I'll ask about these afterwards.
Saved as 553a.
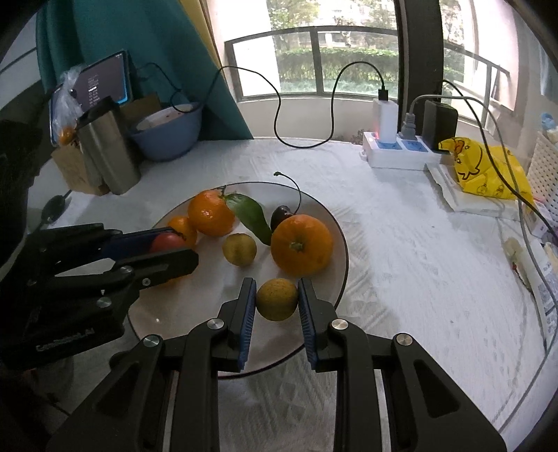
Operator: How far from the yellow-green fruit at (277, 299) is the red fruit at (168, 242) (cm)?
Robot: Around 8.1cm.
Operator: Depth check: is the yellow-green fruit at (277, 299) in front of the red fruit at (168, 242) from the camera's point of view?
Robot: Yes
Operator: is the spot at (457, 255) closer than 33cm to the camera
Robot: Yes
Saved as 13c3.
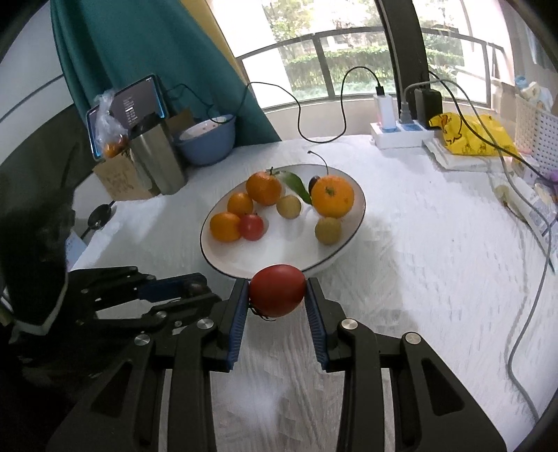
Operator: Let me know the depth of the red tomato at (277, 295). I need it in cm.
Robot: About 10.7cm from the camera.
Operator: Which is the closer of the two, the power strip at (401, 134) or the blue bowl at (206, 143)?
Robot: The power strip.
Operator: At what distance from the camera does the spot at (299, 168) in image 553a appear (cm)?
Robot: About 27.1cm.
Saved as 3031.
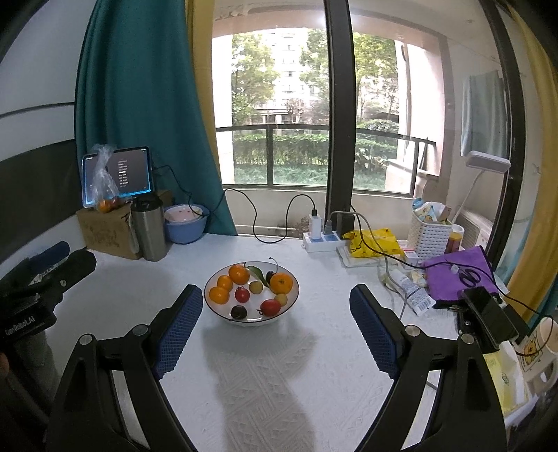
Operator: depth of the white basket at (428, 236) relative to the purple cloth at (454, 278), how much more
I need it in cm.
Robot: Just about 9.1cm.
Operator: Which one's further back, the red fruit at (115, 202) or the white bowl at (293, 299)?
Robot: It's the red fruit.
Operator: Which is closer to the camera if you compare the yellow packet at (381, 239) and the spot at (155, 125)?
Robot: The yellow packet at (381, 239), by the look of it.
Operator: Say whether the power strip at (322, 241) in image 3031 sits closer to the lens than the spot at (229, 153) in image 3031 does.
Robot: Yes
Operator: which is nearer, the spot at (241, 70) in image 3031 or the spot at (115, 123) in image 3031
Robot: It looks like the spot at (115, 123) in image 3031 is nearer.
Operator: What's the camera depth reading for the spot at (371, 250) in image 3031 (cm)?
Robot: Roughly 44.7cm from the viewpoint.
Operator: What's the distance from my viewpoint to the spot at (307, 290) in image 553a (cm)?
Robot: It's roughly 10.3cm from the lens.
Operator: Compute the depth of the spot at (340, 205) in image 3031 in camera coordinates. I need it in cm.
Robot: The camera is 61.5cm from the spot at (340, 205) in image 3031.
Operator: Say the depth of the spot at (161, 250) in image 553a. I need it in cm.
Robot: Around 12.9cm.
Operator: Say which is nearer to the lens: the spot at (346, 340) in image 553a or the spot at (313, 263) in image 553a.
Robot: Pretty sure it's the spot at (346, 340) in image 553a.
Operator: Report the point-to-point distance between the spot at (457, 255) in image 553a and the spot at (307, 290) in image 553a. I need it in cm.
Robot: Best guess: 15.1cm.
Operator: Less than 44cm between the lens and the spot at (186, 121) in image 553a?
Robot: Yes
